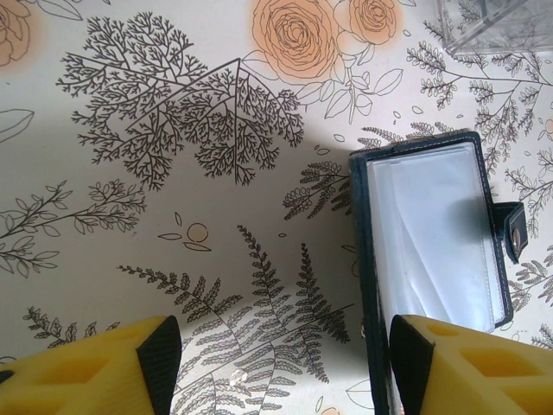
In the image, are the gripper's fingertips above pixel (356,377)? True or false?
True
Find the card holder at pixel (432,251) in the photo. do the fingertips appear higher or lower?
Lower
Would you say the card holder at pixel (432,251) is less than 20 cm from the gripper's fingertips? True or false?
True
